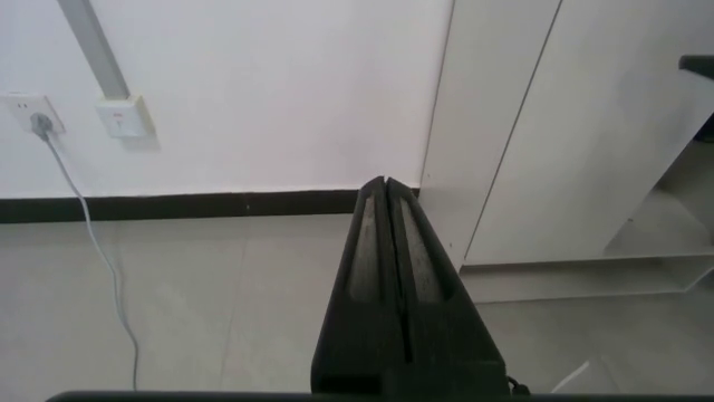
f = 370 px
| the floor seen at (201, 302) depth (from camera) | 0.56 meters. |
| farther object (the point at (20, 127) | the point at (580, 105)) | The point at (20, 127). |
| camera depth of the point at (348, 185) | 0.64 meters. |
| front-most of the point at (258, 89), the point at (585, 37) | The point at (585, 37). |
